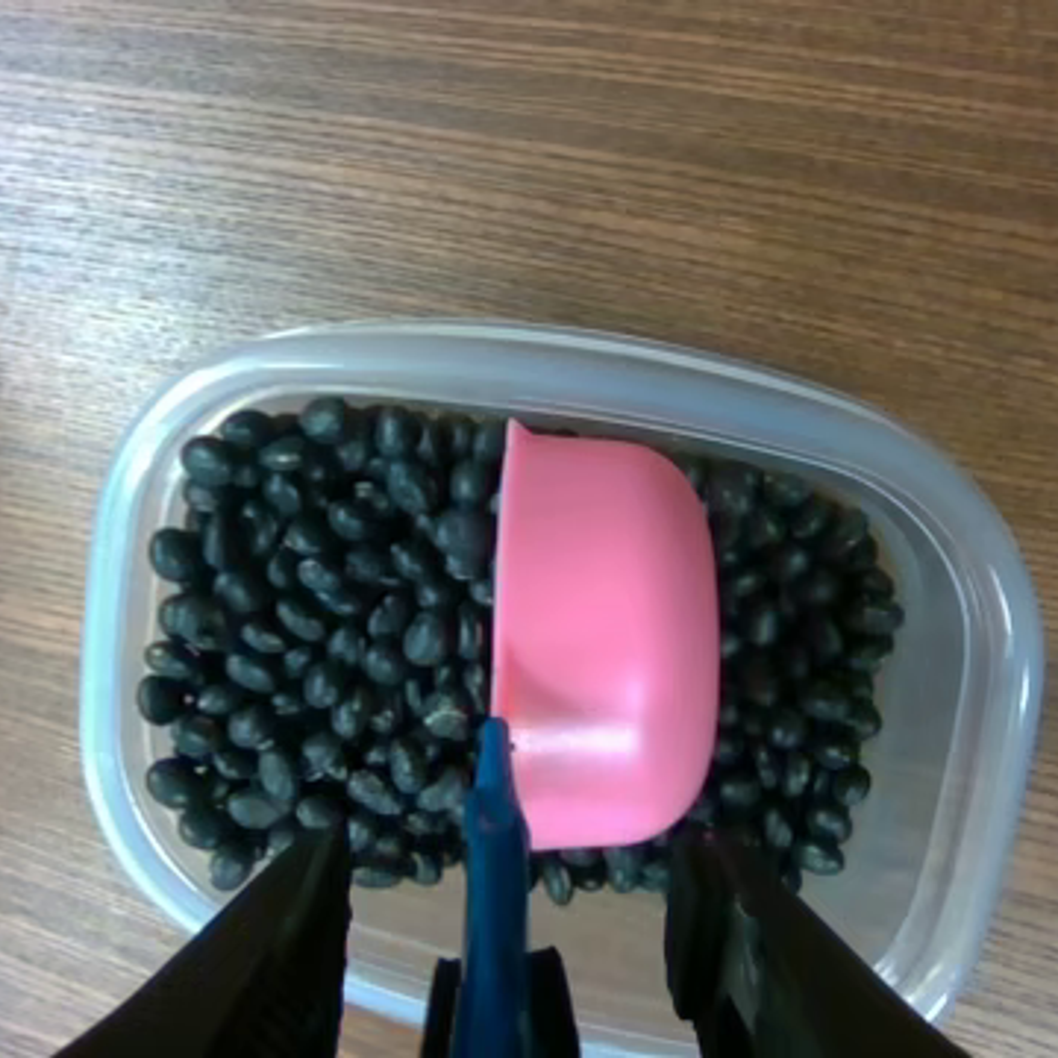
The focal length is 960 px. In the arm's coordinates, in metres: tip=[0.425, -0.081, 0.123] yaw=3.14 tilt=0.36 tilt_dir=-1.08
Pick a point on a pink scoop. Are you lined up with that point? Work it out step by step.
Pink scoop: pixel (606, 621)
Spot straight below the gripper: (581, 725)
Error right in the image ~ 0.003 m
Error up in the image ~ 0.015 m
Image right, in the arm's axes = (cos(yaw), sin(yaw)) = (cos(3.14), sin(3.14)) = (-1.000, 0.002)
Image up, in the arm's axes = (-sin(yaw), cos(yaw)) = (-0.002, -1.000)
Move = error right * image right + error up * image up = 0.003 * (-1.000, 0.002) + 0.015 * (-0.002, -1.000) = (-0.003, -0.015) m
Target = tip + move = (0.425, -0.081) + (-0.003, -0.015) = (0.422, -0.096) m
Distance to move = sqrt((-0.003)**2 + (-0.015)**2) = 0.015 m
Lined up (within 0.02 m)? 0.015 < 0.02, so yes
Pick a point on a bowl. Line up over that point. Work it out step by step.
Bowl: pixel (671, 398)
Spot straight below the gripper: (581, 725)
Error right in the image ~ 0.012 m
Error up in the image ~ 0.049 m
Image right, in the arm's axes = (cos(yaw), sin(yaw)) = (cos(3.14), sin(3.14)) = (-1.000, 0.002)
Image up, in the arm's axes = (-sin(yaw), cos(yaw)) = (-0.002, -1.000)
Move = error right * image right + error up * image up = 0.012 * (-1.000, 0.002) + 0.049 * (-0.002, -1.000) = (-0.012, -0.049) m
Target = tip + move = (0.425, -0.081) + (-0.012, -0.049) = (0.413, -0.130) m
Distance to move = sqrt((-0.012)**2 + (-0.049)**2) = 0.050 m
Lined up to begin with (within 0.02 m)? 0.050 >= 0.02, so no
